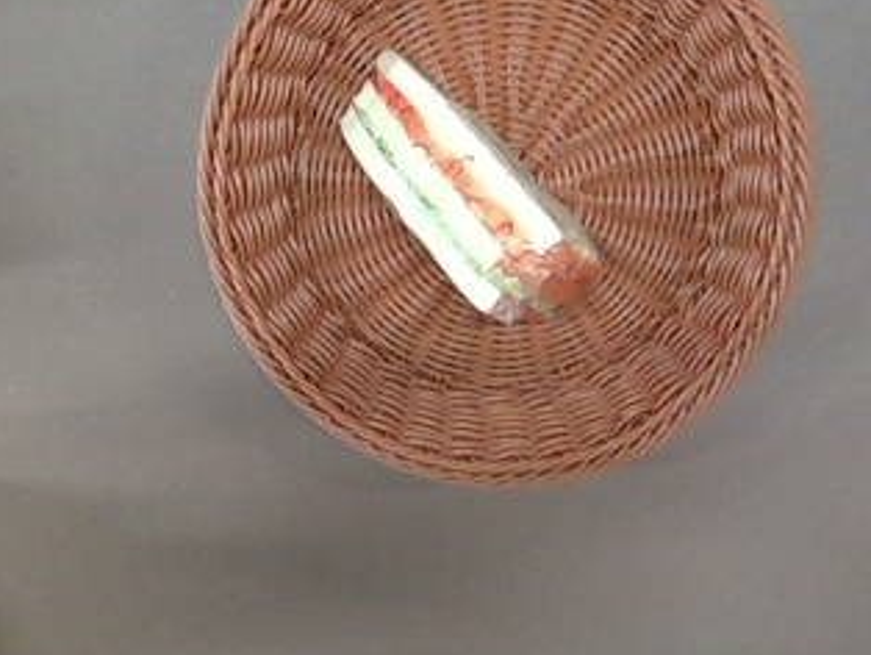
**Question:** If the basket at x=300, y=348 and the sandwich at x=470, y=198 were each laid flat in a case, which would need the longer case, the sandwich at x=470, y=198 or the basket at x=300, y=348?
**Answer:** the basket

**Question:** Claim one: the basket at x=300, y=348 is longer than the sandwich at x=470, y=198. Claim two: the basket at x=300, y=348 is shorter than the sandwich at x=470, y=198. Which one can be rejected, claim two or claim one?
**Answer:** claim two

